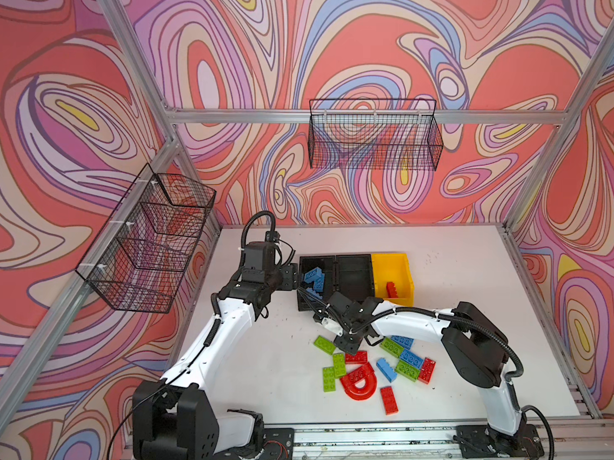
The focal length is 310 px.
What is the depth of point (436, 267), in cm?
112.7
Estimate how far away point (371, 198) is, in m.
1.197
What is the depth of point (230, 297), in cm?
56.8
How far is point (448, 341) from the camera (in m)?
0.506
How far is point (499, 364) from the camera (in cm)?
52.4
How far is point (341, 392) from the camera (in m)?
0.828
